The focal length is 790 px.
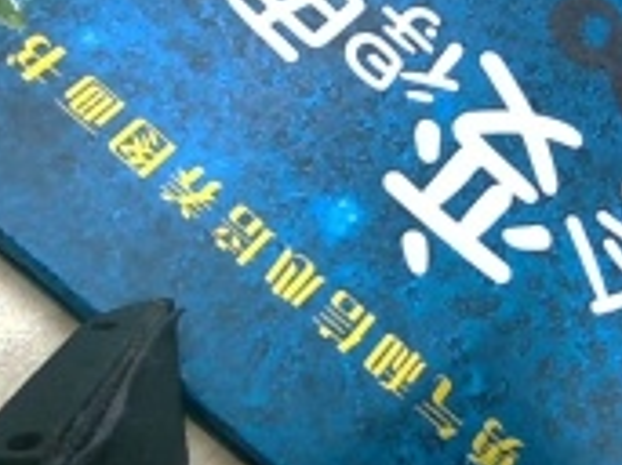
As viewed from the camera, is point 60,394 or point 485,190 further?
point 485,190

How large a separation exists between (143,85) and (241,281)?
34mm

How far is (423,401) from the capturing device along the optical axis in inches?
4.05

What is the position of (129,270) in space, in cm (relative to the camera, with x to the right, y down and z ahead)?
(-2.3, 0.5, 10.2)

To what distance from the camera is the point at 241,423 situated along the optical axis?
0.096m

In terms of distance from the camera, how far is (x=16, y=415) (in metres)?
0.069

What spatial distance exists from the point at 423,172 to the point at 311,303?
0.033 meters

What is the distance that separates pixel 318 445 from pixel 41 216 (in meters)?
0.045

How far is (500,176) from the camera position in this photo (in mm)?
131

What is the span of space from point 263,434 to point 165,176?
0.124 feet

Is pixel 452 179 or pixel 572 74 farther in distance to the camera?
pixel 572 74

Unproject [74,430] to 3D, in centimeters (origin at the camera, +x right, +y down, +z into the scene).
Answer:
(-2.0, 1.7, 6.7)

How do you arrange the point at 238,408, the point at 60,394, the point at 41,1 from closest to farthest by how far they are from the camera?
1. the point at 60,394
2. the point at 238,408
3. the point at 41,1

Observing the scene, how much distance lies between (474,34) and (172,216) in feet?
0.242

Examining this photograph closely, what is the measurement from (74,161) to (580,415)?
0.078m

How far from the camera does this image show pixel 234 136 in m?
0.118

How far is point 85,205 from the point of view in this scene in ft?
0.342

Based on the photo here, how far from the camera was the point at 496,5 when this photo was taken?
0.156m

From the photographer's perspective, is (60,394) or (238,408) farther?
(238,408)

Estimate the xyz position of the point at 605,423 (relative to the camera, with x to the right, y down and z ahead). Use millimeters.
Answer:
(43, 28, 110)

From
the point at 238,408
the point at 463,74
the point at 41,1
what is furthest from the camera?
the point at 463,74

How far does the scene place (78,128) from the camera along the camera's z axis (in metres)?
0.109

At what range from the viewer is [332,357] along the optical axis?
103mm
